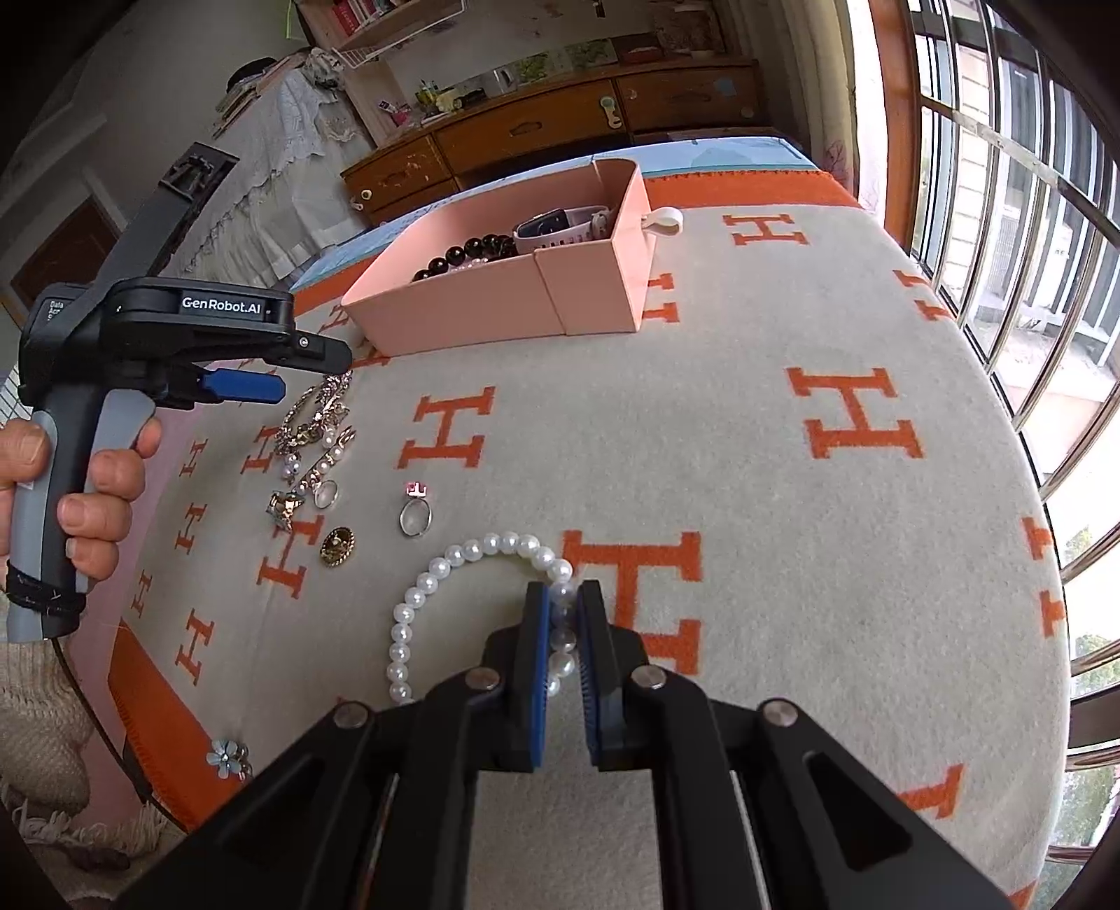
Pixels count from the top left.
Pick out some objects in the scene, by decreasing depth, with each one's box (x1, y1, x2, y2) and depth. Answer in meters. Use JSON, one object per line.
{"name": "wooden drawer cabinet", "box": [361, 180, 458, 227], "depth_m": 0.984}
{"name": "wooden drawer cabinet", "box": [342, 136, 451, 212], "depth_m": 0.940}
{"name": "wooden drawer cabinet", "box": [436, 80, 625, 173], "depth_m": 0.755}
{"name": "black bead bracelet", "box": [412, 234, 517, 281], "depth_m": 0.272}
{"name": "silver ring", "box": [312, 479, 338, 510], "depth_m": 0.199}
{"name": "gold round brooch", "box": [320, 527, 356, 567], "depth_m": 0.173}
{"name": "pink storage box", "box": [342, 159, 656, 356], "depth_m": 0.171}
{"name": "silver ring", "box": [398, 482, 433, 538], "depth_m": 0.171}

